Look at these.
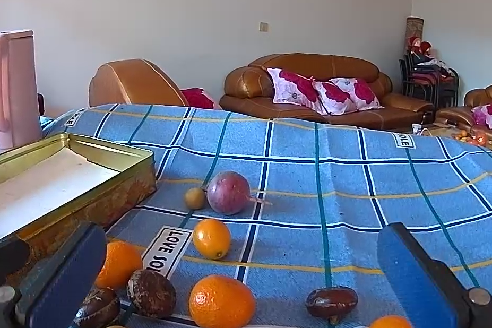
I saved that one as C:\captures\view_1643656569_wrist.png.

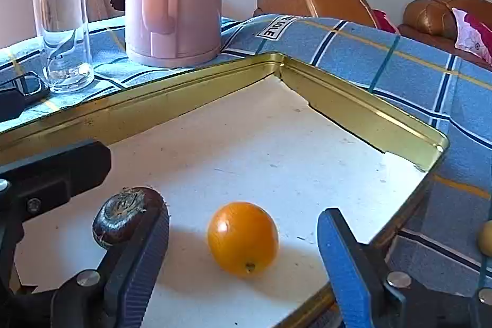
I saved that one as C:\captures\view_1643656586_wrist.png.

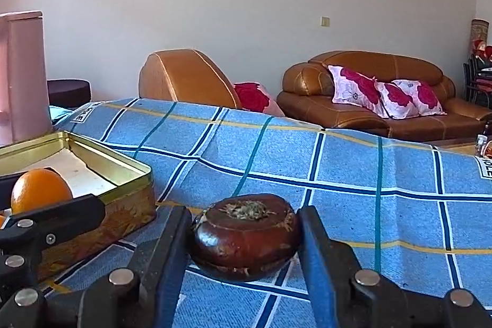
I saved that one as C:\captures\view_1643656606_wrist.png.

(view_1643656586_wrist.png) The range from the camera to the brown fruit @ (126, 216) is 157 mm.
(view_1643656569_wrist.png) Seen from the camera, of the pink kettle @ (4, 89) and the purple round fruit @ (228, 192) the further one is the pink kettle.
